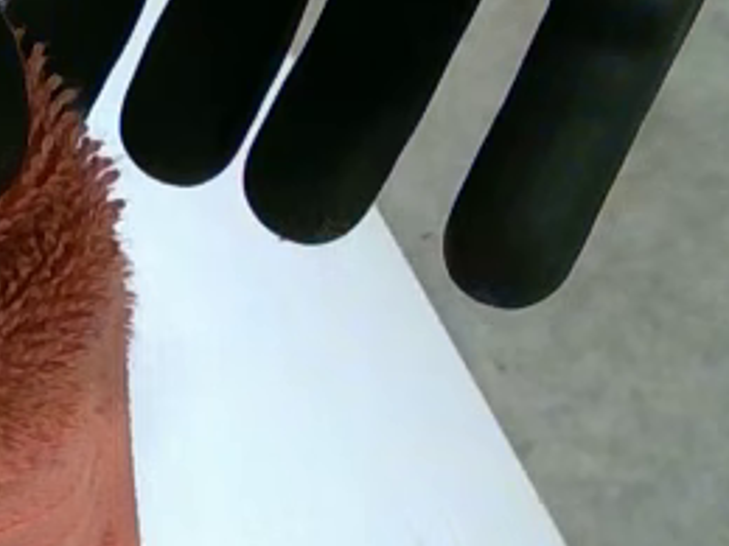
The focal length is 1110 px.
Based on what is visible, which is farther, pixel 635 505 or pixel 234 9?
pixel 635 505

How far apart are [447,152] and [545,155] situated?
1.884 ft

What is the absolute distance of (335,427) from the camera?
1.766 ft

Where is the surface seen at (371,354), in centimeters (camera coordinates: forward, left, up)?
(60.9, -0.2, -4.4)

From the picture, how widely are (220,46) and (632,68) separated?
0.046m

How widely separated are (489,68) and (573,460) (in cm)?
24.7

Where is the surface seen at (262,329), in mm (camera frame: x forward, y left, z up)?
(521, 49, -26)

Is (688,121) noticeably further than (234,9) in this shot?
Yes

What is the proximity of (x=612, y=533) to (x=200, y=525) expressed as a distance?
37.7 centimetres

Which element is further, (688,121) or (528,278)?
(688,121)

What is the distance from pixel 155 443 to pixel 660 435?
1.241 ft

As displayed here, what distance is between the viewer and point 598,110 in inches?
4.87

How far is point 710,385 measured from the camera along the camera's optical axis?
0.678 m

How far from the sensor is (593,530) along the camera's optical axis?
72.4cm

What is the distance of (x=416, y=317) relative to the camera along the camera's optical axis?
687 mm

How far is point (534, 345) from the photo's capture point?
706 mm

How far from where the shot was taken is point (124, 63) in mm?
520

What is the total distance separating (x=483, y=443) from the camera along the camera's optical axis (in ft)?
2.251

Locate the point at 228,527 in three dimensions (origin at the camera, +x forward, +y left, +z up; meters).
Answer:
(0.430, 0.053, -0.100)

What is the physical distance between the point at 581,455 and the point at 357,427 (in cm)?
20.9

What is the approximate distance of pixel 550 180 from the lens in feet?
0.406
